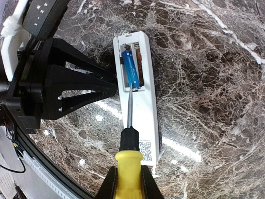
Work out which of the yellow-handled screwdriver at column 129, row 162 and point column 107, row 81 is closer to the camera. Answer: I'd say the yellow-handled screwdriver at column 129, row 162.
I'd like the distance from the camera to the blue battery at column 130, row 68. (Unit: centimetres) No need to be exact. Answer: Somewhere near 14 centimetres.
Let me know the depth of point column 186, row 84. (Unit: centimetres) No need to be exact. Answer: That's 14 centimetres.
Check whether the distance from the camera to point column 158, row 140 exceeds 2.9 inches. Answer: yes
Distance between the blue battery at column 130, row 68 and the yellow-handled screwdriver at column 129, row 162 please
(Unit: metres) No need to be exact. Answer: Best guess: 0.09 metres.
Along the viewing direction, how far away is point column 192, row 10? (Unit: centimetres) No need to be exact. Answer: Point column 192, row 10 sits about 12 centimetres away.
